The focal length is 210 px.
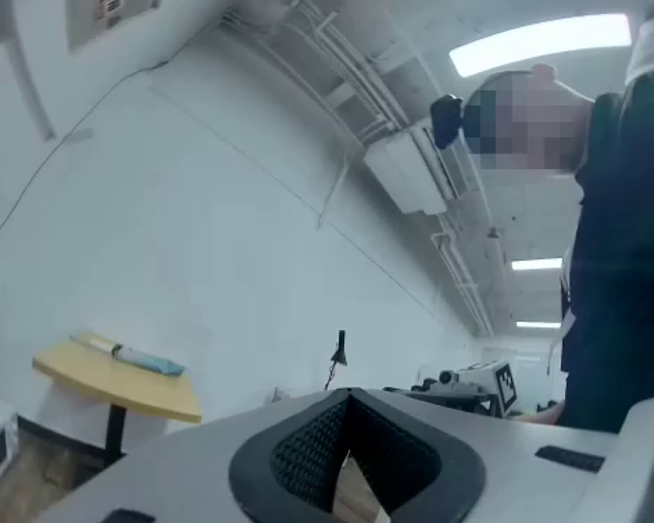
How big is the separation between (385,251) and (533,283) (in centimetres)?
440.2

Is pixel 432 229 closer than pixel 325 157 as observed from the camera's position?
No

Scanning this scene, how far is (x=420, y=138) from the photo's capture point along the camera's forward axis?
5.500 ft

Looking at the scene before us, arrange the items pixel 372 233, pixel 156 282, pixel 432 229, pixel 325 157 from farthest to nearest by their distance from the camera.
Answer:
pixel 432 229
pixel 372 233
pixel 325 157
pixel 156 282

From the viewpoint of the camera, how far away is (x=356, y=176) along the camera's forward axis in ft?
7.454

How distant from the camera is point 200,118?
1.230 meters

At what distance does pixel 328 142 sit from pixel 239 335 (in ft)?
6.385

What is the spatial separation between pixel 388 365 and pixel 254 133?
2793 mm

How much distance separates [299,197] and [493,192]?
2736 mm

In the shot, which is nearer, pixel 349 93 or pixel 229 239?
pixel 229 239

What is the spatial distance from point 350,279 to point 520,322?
6384mm

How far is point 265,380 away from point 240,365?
0.770 feet

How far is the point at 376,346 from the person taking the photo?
2.238m

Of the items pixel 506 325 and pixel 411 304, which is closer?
pixel 411 304

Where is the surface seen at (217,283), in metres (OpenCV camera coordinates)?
(-0.702, 0.132, 1.268)

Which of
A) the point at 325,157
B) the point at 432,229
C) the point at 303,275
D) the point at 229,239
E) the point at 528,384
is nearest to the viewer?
the point at 229,239

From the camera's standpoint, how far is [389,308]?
2.461m

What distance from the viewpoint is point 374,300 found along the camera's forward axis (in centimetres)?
227.3

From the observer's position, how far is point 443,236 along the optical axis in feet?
8.661

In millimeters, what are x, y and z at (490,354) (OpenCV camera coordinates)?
(5288, 2946, 5211)

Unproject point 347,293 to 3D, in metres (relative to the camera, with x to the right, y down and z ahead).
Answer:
(0.202, 0.312, 2.019)

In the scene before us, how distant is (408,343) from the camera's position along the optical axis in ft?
8.925

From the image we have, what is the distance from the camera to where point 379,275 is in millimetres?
2390
